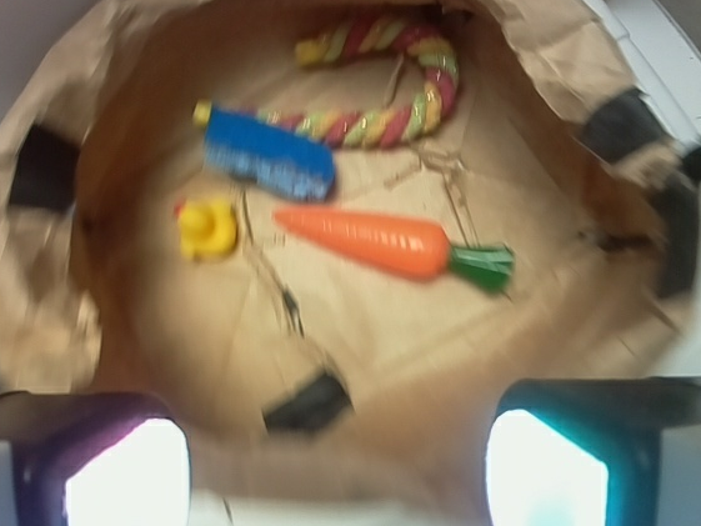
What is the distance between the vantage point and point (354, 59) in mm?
243

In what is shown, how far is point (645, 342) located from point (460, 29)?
179 mm

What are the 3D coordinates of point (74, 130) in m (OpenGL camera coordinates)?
(-0.117, 0.057, -0.163)

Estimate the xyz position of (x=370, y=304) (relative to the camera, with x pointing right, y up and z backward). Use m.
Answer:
(0.011, -0.022, -0.224)

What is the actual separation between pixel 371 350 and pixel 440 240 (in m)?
0.07

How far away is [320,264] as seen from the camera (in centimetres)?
23.0

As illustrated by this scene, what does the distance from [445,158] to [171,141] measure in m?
0.16

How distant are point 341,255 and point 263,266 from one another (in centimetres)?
4.5

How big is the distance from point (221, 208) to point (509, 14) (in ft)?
0.54

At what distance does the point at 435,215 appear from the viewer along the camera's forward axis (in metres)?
0.23

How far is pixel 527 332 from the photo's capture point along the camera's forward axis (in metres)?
0.21

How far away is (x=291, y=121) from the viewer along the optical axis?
229 mm

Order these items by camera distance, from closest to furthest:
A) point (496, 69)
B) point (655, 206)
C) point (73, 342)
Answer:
point (655, 206) → point (73, 342) → point (496, 69)

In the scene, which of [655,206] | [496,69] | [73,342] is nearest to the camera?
[655,206]

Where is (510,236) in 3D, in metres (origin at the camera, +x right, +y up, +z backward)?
(0.085, 0.014, -0.222)

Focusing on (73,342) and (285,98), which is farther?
(285,98)

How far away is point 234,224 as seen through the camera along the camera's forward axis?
23.1 centimetres

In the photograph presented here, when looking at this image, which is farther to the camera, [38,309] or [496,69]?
[496,69]

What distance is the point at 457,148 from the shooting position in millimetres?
231

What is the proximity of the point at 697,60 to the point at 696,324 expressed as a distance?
0.15 metres

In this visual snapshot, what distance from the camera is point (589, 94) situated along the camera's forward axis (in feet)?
0.43

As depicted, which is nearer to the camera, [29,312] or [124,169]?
[29,312]

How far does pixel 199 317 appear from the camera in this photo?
22.9 cm
